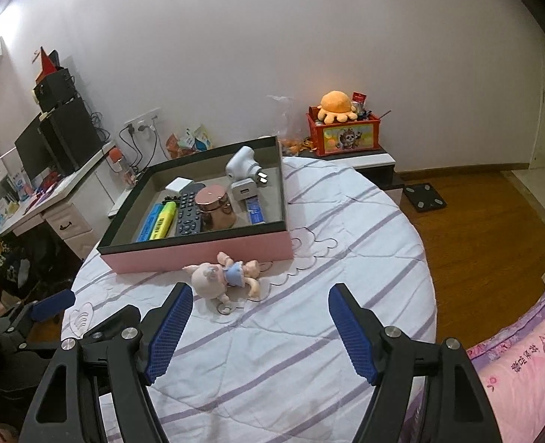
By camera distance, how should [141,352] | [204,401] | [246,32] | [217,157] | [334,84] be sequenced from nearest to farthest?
1. [141,352]
2. [204,401]
3. [217,157]
4. [246,32]
5. [334,84]

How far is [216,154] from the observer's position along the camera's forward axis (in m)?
0.429

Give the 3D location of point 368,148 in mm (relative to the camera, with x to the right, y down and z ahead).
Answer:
(480, -360, 1038)

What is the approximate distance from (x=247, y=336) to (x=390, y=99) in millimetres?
1368

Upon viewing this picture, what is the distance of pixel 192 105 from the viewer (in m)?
1.062

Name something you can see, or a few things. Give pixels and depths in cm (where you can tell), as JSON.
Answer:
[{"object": "wooden floor", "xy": [488, 233]}, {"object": "black bathroom scale", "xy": [423, 196], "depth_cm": 128.2}, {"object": "pink flowered pillow", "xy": [522, 368]}, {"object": "dark monitor", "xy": [33, 151]}, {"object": "red printed crate", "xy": [344, 136], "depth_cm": 99.2}, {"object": "pink box", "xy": [204, 254], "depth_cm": 26.7}]

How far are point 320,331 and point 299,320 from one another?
0.080 feet

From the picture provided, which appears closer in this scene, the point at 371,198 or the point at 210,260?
the point at 210,260

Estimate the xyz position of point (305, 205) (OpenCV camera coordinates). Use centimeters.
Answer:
(4.8, -2.3, 33.6)

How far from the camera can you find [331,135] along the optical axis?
99.3cm

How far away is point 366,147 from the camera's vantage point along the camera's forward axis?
1.033m

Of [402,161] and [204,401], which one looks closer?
[204,401]

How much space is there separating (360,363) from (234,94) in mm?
1219

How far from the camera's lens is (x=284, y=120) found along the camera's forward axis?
3.456 ft

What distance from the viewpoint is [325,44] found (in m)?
0.877

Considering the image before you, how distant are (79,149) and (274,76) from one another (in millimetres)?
1088

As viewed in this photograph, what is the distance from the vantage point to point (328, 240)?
280 mm

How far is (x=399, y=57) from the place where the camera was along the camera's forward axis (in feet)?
2.910
